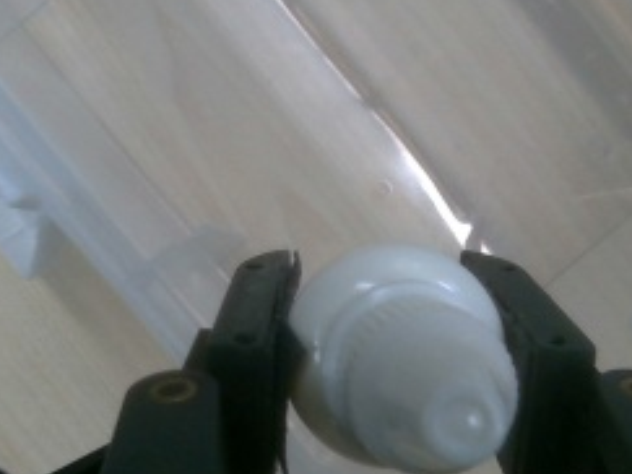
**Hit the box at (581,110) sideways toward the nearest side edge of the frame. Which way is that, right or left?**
right

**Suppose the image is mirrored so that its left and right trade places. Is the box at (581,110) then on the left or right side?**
left

